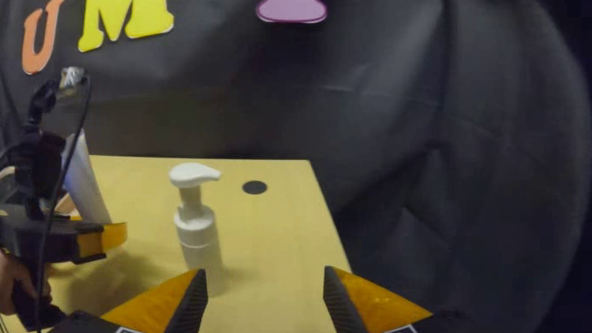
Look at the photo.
Relative to the camera, the pump bottle at (197, 224) sits at a depth of 275 mm.
A string stretched from the pump bottle at (197, 224) to the surface at (100, 20) would measure 764 mm.
The camera sees the surface at (228, 97) at a depth of 707 mm.
Between the surface at (228, 117) and the surface at (86, 296), the one that comes first in depth is the surface at (86, 296).
Measured point to point, the surface at (228, 97) and the surface at (86, 296) are 617 mm apart.
From the camera's viewpoint, the farther of the surface at (392, 141) and the surface at (235, 76) is the surface at (392, 141).
